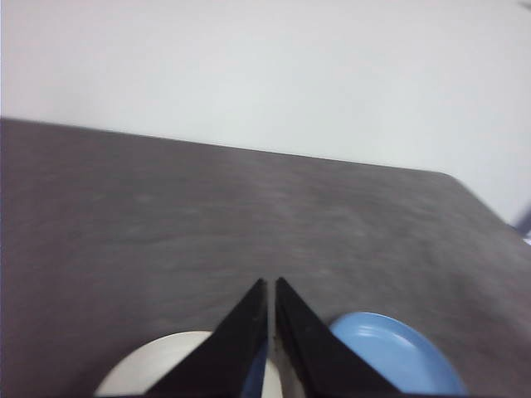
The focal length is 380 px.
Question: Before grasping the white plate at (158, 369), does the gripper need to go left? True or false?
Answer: True

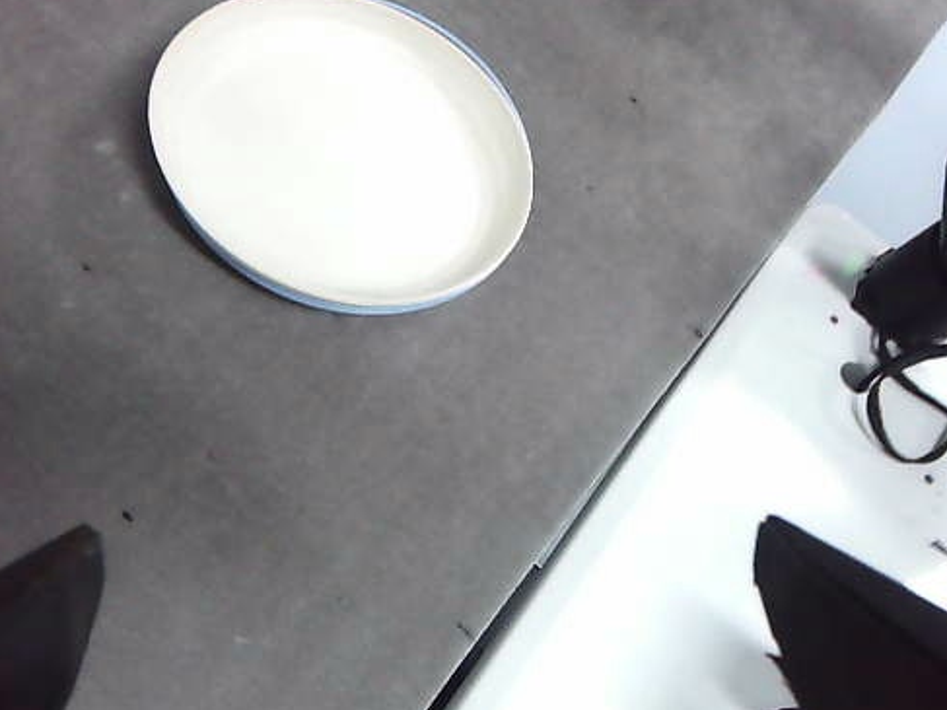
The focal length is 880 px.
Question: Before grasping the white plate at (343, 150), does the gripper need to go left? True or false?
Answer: True

